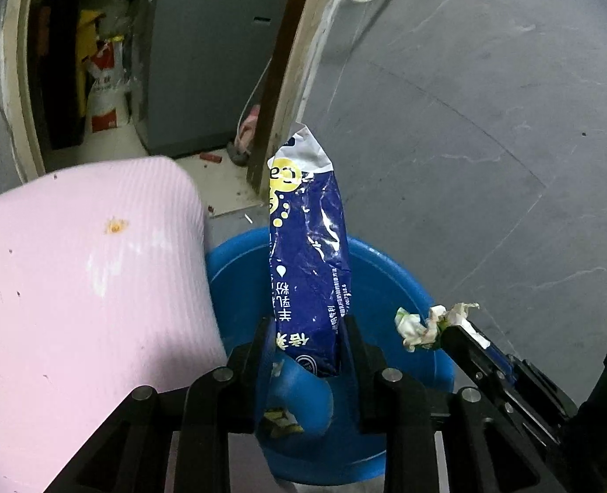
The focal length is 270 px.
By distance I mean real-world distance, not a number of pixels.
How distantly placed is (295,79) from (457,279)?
0.634 metres

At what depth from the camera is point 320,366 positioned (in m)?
0.107

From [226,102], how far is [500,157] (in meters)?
0.897

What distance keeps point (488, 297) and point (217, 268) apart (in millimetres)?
542

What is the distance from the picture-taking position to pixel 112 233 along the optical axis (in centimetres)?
11.0

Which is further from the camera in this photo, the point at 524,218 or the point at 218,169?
the point at 218,169

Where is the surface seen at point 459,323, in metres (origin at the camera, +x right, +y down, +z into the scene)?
(0.093, 0.045, 0.136)

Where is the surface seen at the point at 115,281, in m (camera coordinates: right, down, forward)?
(-0.083, 0.015, 0.096)

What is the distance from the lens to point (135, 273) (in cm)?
10.3

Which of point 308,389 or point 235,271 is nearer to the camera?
point 235,271

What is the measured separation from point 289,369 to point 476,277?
430 mm

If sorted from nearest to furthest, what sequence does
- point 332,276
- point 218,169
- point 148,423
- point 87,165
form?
point 148,423 → point 332,276 → point 87,165 → point 218,169

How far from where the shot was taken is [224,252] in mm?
238

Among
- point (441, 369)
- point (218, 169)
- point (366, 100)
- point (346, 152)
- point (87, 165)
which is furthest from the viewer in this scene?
point (218, 169)

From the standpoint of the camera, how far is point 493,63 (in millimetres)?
315

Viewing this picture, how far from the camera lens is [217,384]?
0.228 feet

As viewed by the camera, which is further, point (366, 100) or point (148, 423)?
point (366, 100)

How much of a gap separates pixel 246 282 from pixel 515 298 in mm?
518

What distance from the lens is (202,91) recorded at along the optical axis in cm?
78.2

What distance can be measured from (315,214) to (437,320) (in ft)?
0.325

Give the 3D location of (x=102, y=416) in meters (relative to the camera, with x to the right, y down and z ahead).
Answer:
(-0.072, 0.060, 0.060)

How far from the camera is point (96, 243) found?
0.103 metres

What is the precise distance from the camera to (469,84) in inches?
14.89
